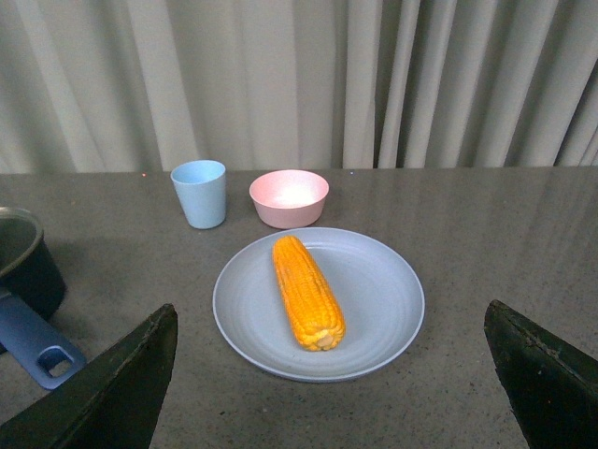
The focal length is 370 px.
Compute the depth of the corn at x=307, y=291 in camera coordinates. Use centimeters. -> 37.3 cm.
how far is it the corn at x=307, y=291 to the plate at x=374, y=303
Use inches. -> 3.5 in.
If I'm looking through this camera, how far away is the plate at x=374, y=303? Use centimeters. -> 41.6 cm.
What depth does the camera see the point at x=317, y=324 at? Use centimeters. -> 34.6 cm.
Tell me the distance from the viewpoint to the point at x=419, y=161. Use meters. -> 0.728 m.
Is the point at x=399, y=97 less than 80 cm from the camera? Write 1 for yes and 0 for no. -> 1
